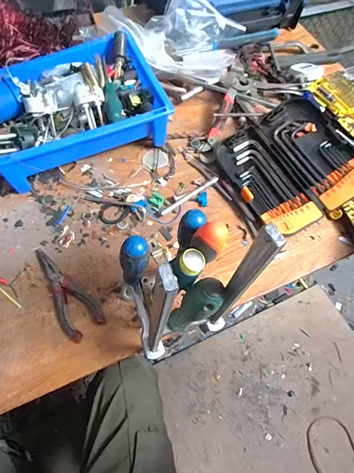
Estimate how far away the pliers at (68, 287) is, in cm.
46.4
